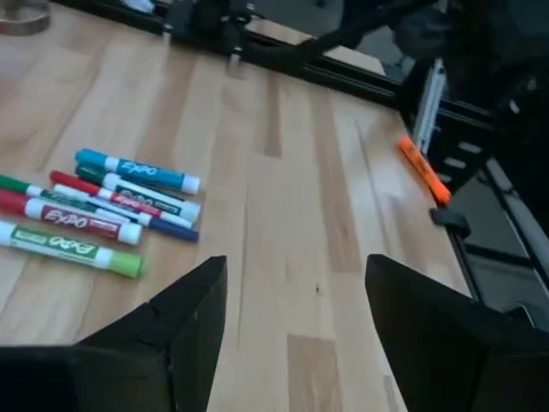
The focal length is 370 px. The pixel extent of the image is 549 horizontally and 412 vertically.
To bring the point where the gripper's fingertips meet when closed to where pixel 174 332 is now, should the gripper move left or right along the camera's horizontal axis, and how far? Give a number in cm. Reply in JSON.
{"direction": "left", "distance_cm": 2.5}

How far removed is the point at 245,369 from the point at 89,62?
418mm

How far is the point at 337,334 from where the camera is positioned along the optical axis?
340 millimetres

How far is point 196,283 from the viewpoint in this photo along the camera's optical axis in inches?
3.31

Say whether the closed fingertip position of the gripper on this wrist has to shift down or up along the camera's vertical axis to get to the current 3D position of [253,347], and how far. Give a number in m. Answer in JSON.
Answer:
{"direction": "down", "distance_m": 0.097}

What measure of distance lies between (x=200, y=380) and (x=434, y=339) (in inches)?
1.92

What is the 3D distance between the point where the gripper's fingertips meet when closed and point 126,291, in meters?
0.234

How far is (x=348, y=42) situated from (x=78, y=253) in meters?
0.493

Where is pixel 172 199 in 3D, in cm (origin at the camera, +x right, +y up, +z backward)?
(-9.8, 0.6, -35.1)

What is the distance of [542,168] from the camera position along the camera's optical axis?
223.3cm

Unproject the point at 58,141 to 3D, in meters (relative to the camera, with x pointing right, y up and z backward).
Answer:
(-0.220, 0.066, -0.371)

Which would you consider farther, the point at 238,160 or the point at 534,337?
the point at 238,160

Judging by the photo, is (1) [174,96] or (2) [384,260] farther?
(1) [174,96]

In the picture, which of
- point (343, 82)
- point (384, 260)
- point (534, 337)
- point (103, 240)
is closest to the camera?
point (534, 337)

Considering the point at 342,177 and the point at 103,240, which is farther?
the point at 342,177

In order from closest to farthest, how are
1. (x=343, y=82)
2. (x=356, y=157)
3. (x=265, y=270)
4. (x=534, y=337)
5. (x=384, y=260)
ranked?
1. (x=534, y=337)
2. (x=384, y=260)
3. (x=265, y=270)
4. (x=356, y=157)
5. (x=343, y=82)

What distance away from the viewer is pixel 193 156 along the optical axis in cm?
42.4

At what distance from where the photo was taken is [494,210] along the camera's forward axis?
226.8cm

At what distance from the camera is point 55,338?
0.849ft

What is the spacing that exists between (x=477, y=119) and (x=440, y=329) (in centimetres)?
76.2

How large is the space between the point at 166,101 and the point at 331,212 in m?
0.250

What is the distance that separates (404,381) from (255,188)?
1.141ft

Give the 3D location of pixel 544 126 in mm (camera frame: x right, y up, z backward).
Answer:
(509, 150, -703)

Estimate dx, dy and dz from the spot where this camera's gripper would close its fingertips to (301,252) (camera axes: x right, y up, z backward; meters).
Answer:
(0.020, -0.028, -0.278)

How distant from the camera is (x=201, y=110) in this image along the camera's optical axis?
0.482m

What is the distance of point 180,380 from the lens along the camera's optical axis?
65 millimetres

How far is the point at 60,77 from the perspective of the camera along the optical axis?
43.2 cm
